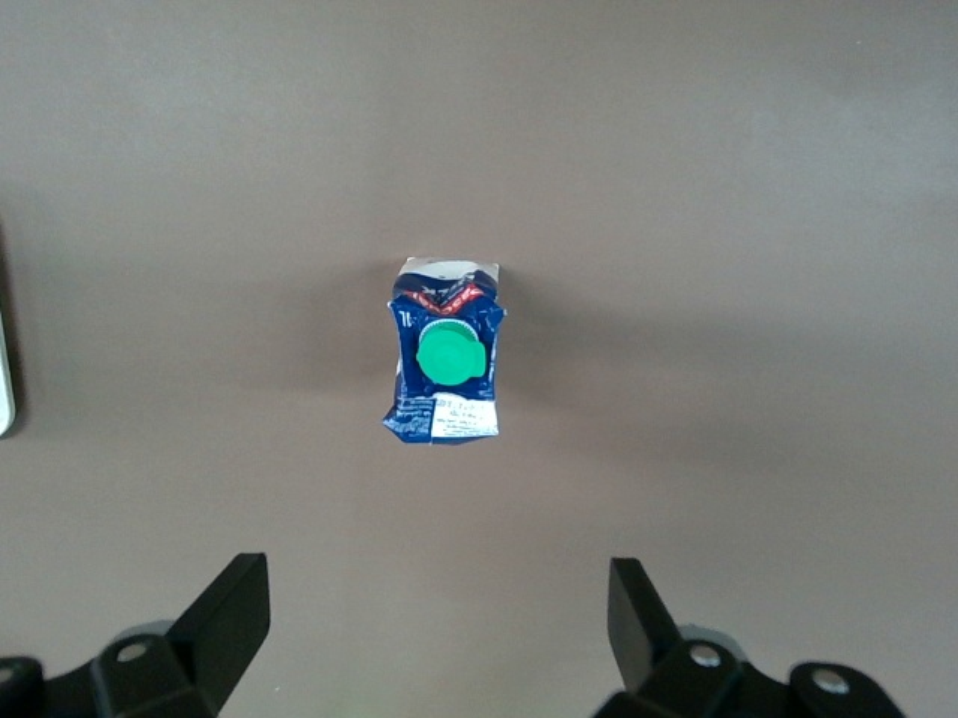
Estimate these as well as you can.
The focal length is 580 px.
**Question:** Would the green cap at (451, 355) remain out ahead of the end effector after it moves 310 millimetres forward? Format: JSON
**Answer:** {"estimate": false}

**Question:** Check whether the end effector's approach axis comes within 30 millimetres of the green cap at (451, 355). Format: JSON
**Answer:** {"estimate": false}

